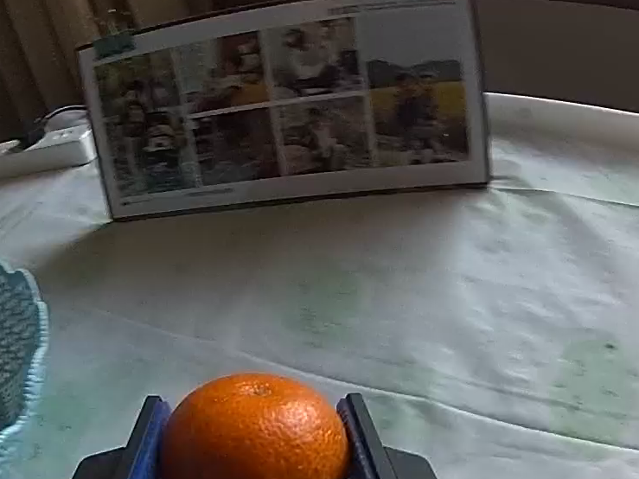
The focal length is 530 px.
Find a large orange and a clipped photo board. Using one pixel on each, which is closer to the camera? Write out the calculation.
Large orange: pixel (256, 450), depth ≈ 9.3 cm
Clipped photo board: pixel (356, 92), depth ≈ 34.4 cm
Compare the depths: 9.3 < 34.4
Closer: large orange
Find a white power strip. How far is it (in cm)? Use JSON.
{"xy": [64, 146], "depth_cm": 52.9}
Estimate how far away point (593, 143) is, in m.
0.350
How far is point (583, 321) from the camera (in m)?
0.238
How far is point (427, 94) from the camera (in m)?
0.333
